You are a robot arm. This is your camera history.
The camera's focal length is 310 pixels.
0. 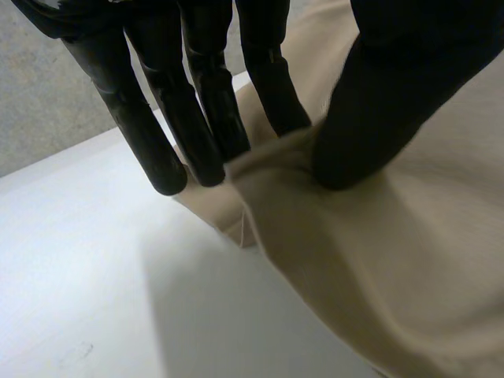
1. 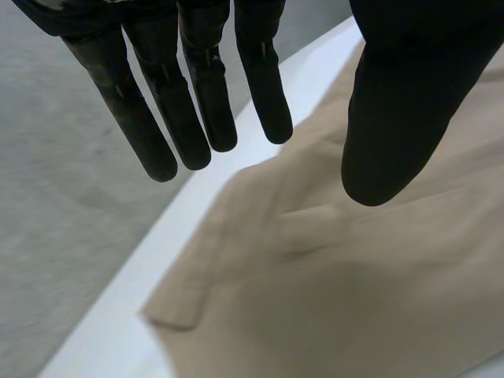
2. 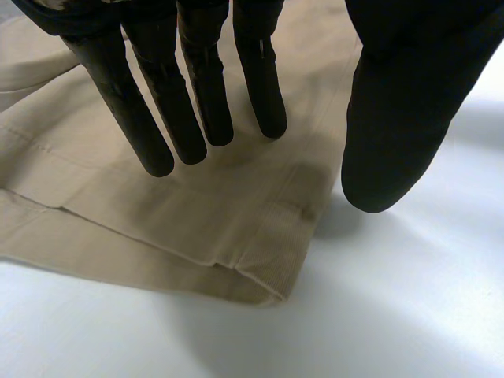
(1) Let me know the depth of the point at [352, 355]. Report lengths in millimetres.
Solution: 188 millimetres.
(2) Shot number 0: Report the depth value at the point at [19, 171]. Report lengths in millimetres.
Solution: 595 millimetres.
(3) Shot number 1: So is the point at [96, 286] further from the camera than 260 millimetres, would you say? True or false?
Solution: True.
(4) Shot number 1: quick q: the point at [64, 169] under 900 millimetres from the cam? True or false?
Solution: True.
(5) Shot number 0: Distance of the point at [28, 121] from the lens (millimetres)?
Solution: 585 millimetres.
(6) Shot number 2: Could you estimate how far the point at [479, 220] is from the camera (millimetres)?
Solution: 224 millimetres.
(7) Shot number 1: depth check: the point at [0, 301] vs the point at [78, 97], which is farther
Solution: The point at [78, 97].
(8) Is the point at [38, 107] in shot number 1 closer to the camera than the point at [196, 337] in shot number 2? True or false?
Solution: False.
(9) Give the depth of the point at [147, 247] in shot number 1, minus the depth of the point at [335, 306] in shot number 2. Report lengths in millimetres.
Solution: 299 millimetres.
